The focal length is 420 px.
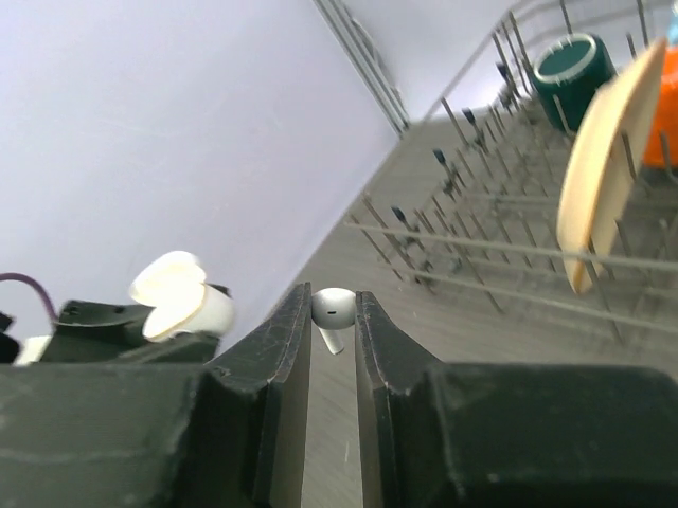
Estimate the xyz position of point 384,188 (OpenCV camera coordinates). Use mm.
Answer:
(81, -121, 780)

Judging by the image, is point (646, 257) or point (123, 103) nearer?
point (646, 257)

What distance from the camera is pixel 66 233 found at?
1.959 feet

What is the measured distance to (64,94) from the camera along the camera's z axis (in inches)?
22.51

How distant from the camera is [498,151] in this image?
0.630 m

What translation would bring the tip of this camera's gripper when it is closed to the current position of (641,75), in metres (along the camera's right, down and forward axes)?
(0.191, -0.129, 0.108)

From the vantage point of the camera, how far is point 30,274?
0.578 meters

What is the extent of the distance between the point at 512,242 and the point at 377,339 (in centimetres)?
46.6

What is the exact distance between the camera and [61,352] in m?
0.256

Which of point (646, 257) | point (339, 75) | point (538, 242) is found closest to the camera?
point (646, 257)

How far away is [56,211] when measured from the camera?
586 mm

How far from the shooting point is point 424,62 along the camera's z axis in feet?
2.627

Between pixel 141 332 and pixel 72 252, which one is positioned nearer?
pixel 141 332

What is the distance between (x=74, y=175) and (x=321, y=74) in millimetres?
476

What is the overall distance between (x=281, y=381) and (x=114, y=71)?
68.9 cm

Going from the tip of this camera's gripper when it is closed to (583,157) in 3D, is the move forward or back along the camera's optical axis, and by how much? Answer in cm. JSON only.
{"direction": "forward", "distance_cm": 13.1}

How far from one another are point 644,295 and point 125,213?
26.70 inches

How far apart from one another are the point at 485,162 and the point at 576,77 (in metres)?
0.182

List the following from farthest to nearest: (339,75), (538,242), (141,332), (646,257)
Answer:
(339,75)
(538,242)
(646,257)
(141,332)

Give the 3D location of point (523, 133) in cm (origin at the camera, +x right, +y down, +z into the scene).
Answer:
(27.5, -18.0, 61.9)

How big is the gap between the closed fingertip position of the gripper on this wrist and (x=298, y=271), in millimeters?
704

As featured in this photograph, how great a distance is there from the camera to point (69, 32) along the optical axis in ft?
1.854

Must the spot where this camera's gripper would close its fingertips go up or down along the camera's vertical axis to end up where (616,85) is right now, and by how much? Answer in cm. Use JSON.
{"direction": "up", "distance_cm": 13.2}

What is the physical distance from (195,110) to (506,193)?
50.6 cm

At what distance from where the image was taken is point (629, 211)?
448 mm

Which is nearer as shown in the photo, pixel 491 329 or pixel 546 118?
pixel 491 329

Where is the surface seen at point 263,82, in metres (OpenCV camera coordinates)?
(-0.140, -0.309, 0.745)
